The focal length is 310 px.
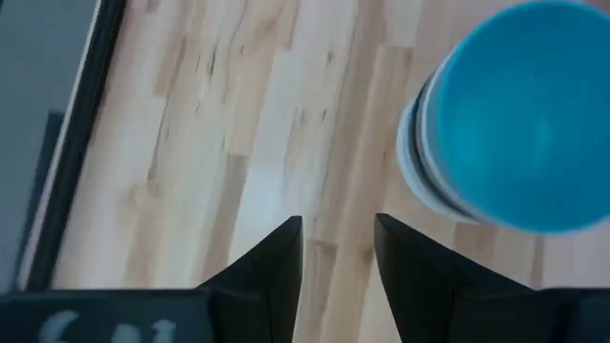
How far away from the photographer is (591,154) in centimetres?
19.9

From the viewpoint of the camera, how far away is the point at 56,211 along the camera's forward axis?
15.60 inches

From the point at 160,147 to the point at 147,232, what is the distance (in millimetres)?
111

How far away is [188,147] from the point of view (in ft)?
1.309

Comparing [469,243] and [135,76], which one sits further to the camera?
[135,76]

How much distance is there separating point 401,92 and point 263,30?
19.7 cm

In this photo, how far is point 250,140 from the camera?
39.2 cm

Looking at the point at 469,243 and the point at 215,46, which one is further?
the point at 215,46

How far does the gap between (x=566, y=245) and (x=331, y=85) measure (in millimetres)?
330

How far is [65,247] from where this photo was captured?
1.319 ft

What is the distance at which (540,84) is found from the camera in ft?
0.671

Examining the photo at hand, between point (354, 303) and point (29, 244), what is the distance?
431mm

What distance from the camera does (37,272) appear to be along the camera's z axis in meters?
0.390

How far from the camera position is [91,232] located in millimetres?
401

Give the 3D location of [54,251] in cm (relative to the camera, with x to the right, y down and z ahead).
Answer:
(-33.1, 10.0, 39.9)

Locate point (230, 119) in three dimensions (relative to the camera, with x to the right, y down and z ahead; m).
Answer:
(-0.100, -0.071, 0.397)

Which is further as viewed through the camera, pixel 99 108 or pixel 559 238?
pixel 99 108

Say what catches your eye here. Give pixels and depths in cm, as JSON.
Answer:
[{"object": "turquoise bowl", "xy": [524, 113], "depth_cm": 20.9}]
